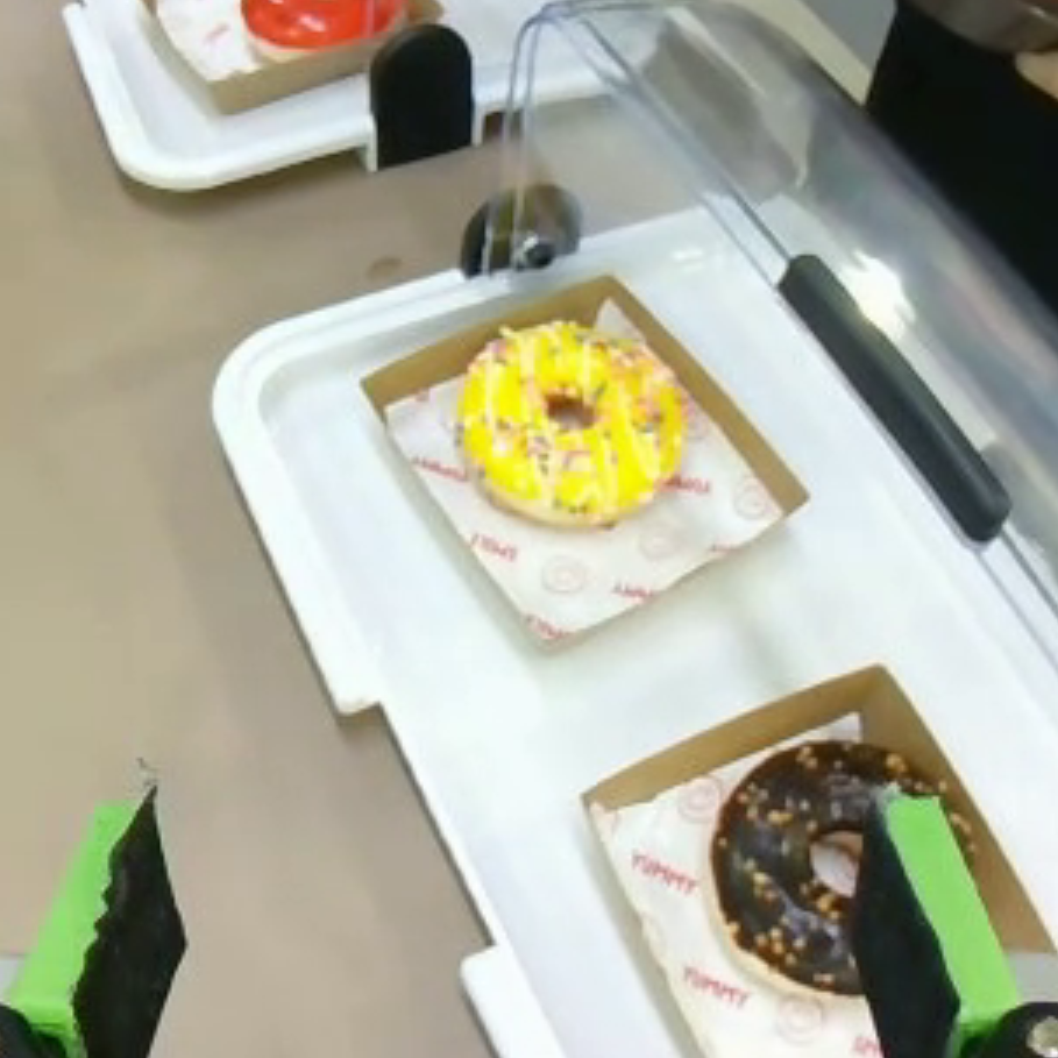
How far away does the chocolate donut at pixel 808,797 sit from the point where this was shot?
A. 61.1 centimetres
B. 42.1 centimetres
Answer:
B. 42.1 centimetres
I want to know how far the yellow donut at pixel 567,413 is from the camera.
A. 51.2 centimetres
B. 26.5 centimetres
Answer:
A. 51.2 centimetres
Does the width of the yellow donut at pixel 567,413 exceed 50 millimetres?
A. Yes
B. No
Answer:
A. Yes
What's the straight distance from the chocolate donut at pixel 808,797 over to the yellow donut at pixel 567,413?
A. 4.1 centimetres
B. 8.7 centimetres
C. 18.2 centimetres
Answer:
C. 18.2 centimetres
